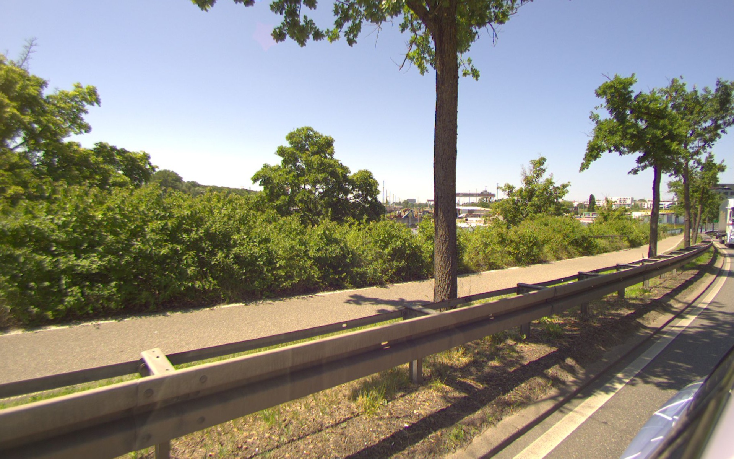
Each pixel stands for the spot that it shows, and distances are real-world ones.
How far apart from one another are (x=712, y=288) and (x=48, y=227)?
43.4 feet

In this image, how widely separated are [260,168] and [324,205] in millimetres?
2603

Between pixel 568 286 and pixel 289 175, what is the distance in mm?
9720

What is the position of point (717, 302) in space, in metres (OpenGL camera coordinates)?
(7.06, -1.48, -7.54)

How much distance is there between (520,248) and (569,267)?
1547 millimetres

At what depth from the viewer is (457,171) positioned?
4.40m

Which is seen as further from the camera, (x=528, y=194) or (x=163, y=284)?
(x=528, y=194)

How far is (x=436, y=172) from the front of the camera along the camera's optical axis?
438 cm

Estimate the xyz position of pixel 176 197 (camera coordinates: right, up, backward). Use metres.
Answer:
(-2.94, 0.41, -6.03)

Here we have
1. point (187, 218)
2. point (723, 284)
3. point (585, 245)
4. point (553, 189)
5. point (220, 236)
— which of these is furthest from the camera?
point (553, 189)

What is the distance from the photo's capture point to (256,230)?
6.78 meters

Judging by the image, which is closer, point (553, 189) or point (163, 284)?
point (163, 284)

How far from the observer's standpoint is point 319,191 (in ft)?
47.5

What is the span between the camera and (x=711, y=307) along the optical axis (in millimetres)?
7055

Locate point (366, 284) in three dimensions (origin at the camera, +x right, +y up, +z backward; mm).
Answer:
(83, -1132, -7511)

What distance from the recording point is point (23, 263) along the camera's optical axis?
446 cm

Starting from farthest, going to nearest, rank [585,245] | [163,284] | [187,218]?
[585,245], [187,218], [163,284]

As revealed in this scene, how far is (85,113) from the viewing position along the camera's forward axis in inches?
304

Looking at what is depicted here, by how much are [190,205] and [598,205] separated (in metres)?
42.7

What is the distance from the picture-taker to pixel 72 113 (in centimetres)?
738

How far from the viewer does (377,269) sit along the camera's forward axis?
7547 millimetres

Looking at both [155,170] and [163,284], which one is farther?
[155,170]

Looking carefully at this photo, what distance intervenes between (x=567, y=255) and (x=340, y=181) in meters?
9.31
